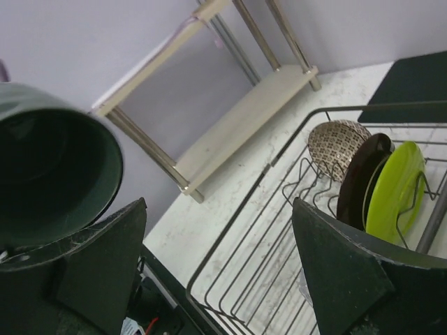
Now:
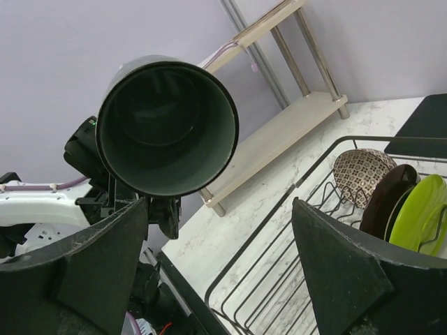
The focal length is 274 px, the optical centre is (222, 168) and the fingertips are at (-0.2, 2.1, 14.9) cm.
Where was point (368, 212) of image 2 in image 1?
[345, 185]
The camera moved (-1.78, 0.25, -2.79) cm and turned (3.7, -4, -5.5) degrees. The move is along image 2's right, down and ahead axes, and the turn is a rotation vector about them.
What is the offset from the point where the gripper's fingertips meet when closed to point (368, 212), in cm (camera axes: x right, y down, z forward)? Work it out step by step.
In image 1: (345, 185)
Lens distortion: small
With the camera's turn undone = (345, 185) rotated by (-3.7, 4, 5.5) degrees = (367, 217)
Parallax in y = 217 − 212 = 5 px, too small to triangulate
Estimated depth ≈ 33.6 cm
Right of the camera ≈ 18.1 cm
Down from the camera ≈ 5.5 cm
Offset = (right, down, depth) − fingertips = (18.1, 5.5, 33.6) − (-0.2, 2.1, 14.9) = (18.3, 3.4, 18.7) cm
Would the fingertips close on that exact spot? no
